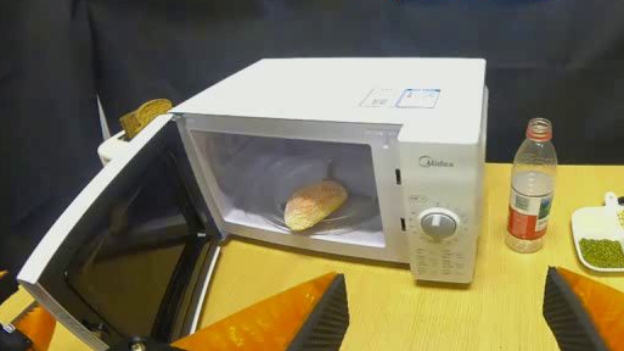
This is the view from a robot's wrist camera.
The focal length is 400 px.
Prompt: What depth would a depth sensor at the camera report for the surface at [364, 269]? No need to be exact.
Response: ~53 centimeters

Prompt: Let me know the depth of the surface at [122, 168]. No need to be exact.
Response: ~42 centimeters

Prompt: Taking 20 centimeters as the threshold, is the surface at [251, 323] beyond it from the camera? (yes/no)
Response: no

Prompt: I'd like to know which is nearer the camera: the surface at [539, 290] or the surface at [185, 176].
Response: the surface at [539, 290]

Prompt: farther from camera: the surface at [504, 74] or the surface at [403, 167]?
Response: the surface at [504, 74]

Prompt: What is the distance between the surface at [185, 176] and the surface at [403, 167], measured point to point? No need to be exact.
Response: ~32 centimeters

